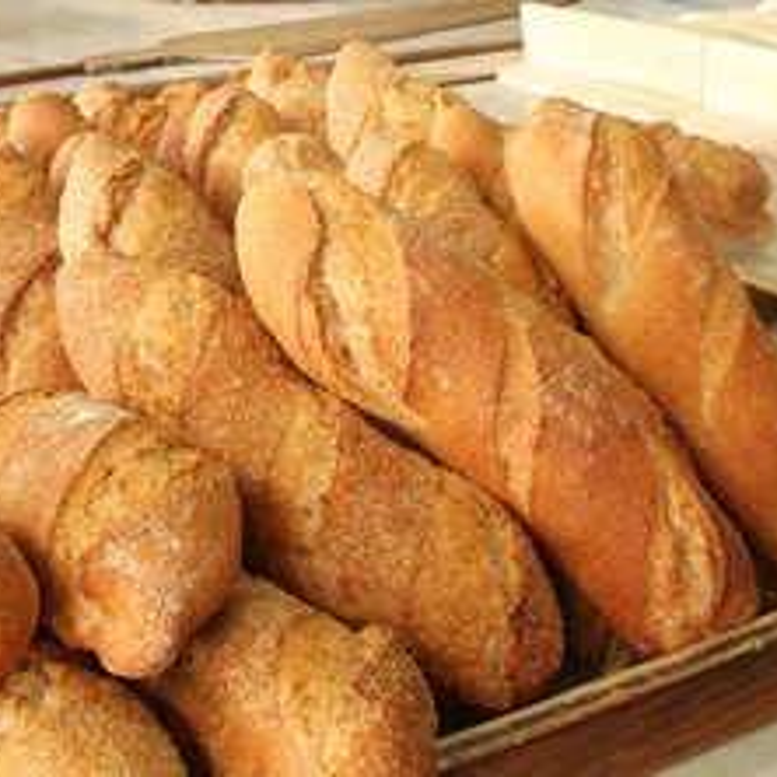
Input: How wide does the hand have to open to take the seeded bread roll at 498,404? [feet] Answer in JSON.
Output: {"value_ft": 0.3}
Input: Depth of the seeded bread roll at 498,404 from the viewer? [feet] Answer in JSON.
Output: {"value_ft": 4.2}
